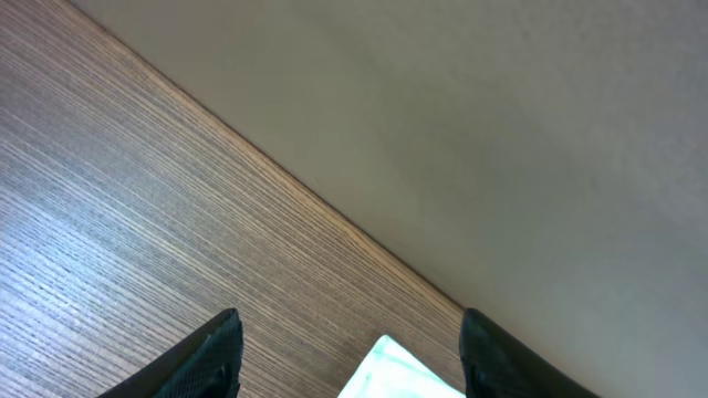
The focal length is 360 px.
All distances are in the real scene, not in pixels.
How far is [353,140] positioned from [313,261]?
9.9 centimetres

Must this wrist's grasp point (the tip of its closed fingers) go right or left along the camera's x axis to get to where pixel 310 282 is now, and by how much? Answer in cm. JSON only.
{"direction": "left", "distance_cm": 3.1}

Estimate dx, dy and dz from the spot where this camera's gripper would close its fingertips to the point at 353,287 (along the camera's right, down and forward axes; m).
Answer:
(0.000, 0.032, 0.173)

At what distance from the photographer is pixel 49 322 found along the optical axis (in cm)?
19.6

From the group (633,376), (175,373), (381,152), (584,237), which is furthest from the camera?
(633,376)

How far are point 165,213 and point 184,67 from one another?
103 mm

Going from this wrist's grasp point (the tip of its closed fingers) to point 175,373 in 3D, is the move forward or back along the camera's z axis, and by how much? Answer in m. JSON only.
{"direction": "back", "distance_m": 0.033}

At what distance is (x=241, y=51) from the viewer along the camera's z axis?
0.21 meters

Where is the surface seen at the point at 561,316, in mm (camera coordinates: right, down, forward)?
(132, 75, 228)

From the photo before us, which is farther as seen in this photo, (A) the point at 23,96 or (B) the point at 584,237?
(A) the point at 23,96

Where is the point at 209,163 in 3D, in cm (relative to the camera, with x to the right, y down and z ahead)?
(-10.6, -2.7, 26.2)

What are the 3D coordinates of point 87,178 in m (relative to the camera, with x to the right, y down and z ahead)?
(-0.171, -0.014, 0.228)

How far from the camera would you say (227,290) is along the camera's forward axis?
236 millimetres

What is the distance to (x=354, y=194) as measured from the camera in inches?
10.05

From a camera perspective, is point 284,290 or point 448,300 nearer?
point 284,290

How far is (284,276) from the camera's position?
253 millimetres

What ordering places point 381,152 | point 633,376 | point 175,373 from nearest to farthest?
point 175,373 < point 381,152 < point 633,376

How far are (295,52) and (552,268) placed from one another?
0.18 meters

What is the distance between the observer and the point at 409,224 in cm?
24.7

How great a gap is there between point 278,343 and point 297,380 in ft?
0.09

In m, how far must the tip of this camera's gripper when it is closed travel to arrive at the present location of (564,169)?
0.12

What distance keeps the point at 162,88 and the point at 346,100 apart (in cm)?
16.2

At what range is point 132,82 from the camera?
0.26m

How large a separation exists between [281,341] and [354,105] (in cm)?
15.8

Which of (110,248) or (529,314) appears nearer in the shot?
(110,248)

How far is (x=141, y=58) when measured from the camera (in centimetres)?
27.0

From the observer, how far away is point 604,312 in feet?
0.67
